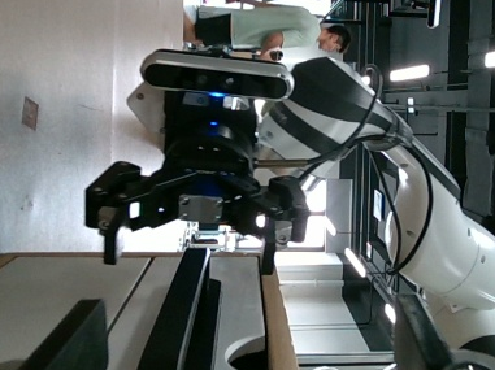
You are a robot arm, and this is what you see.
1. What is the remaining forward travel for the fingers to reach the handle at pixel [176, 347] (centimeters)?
1.1 cm.
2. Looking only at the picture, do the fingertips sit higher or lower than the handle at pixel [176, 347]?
Higher.
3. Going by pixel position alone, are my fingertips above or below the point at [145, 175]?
Below.
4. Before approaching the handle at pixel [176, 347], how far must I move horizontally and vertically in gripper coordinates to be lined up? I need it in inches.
1.1 in left; 0.8 in down.
